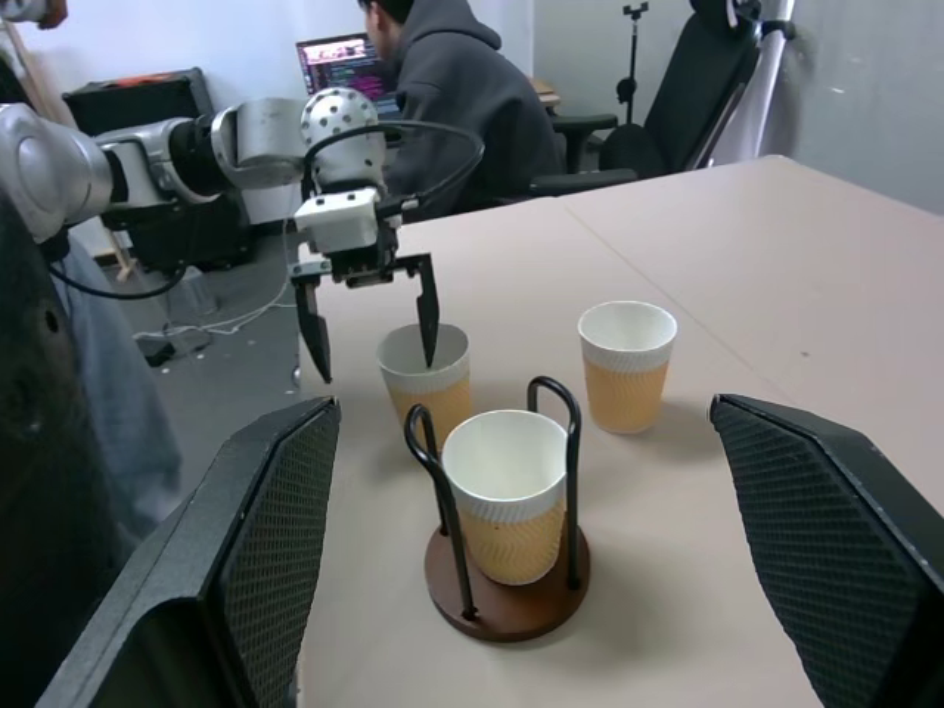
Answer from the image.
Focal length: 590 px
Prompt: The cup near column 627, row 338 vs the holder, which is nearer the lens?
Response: the holder

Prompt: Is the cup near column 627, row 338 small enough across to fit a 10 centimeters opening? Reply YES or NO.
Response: YES

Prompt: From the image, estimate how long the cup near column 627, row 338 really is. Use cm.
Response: about 10 centimeters

